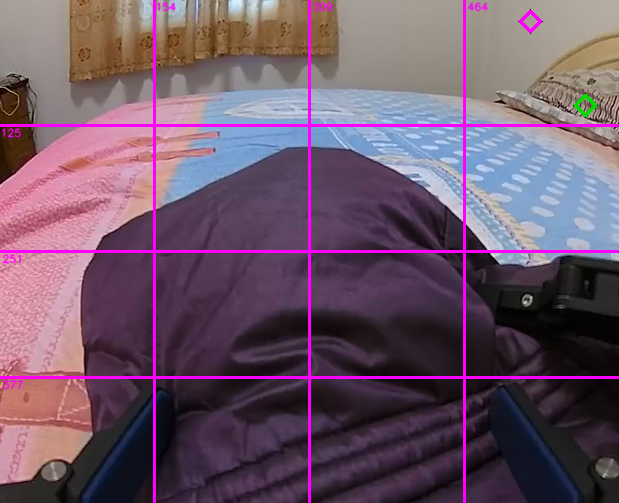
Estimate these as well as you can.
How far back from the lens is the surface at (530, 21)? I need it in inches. The surface at (530, 21) has a depth from the camera of 59.6 inches.
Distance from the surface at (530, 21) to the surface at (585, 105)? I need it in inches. The surface at (585, 105) and the surface at (530, 21) are 32.2 inches apart.
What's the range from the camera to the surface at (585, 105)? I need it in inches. Seen from the camera, the surface at (585, 105) lies at a depth of 43.1 inches.
